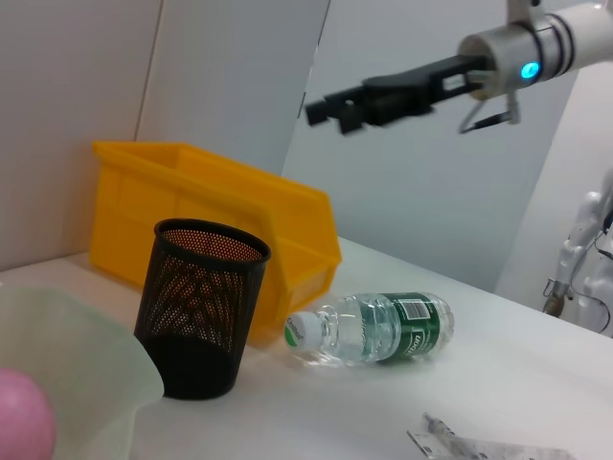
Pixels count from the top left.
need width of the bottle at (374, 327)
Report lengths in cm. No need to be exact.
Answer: 6
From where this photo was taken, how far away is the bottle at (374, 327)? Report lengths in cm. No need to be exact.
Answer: 50
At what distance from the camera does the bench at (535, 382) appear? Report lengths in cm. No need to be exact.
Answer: 59
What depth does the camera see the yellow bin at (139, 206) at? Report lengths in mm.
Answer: 522
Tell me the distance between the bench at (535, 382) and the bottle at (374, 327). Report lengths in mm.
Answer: 208
